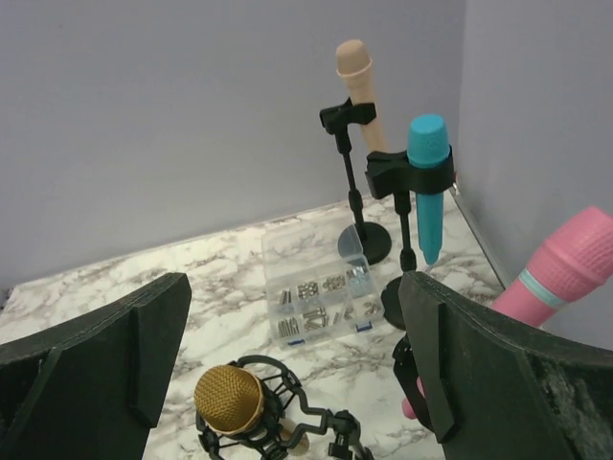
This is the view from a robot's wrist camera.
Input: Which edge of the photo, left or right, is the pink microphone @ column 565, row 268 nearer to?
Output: right
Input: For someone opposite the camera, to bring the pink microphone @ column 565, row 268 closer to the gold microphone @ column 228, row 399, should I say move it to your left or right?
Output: right
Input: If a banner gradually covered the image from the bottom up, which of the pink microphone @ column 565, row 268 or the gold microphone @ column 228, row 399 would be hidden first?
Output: the gold microphone
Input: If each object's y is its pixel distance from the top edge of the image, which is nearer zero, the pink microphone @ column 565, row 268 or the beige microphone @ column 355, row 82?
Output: the beige microphone
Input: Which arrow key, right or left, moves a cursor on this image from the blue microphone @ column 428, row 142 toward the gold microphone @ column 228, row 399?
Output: left
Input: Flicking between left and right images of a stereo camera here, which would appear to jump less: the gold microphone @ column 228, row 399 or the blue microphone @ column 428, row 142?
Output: the blue microphone
